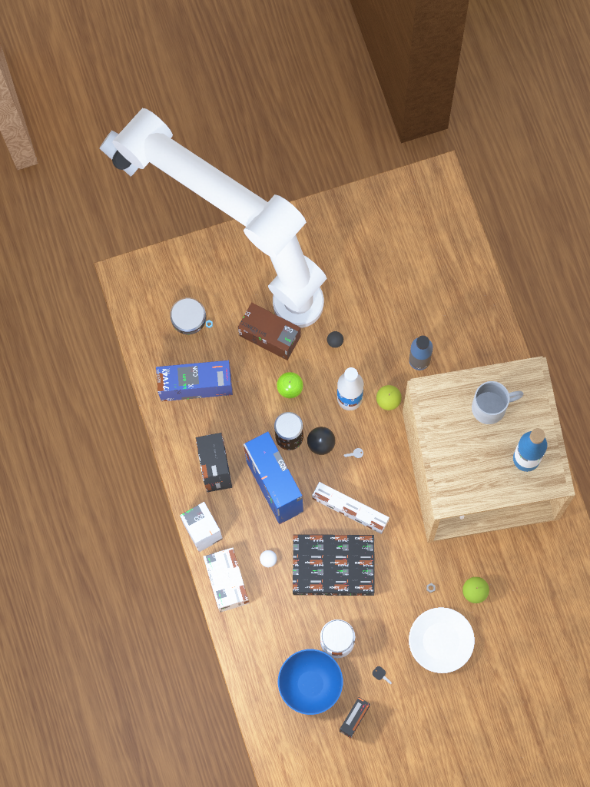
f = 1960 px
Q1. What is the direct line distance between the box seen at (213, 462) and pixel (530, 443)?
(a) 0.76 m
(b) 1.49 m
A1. a

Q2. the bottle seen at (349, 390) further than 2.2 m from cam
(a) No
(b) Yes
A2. b

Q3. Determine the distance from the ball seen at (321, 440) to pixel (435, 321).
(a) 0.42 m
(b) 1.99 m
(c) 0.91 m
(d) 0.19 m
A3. a

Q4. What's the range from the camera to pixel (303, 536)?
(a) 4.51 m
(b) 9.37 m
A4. a

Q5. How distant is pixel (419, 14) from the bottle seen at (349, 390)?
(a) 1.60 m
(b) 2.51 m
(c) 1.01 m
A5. c

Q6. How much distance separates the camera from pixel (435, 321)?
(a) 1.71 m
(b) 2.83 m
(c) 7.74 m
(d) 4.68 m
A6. d

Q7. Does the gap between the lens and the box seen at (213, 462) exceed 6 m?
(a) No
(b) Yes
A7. a

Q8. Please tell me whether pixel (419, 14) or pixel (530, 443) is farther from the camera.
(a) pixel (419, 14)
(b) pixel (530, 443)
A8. a

